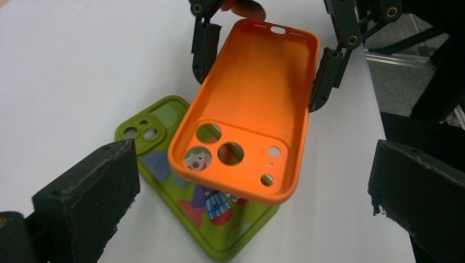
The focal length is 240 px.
[request] Would the orange phone case at 250,102 go between two walls 50 mm apart? (Y/N)
[reply] N
[request] Measure how far the green case at 223,219 and the orange phone case at 250,102 are from each other. Use mm. Digits only.
[reply] 92
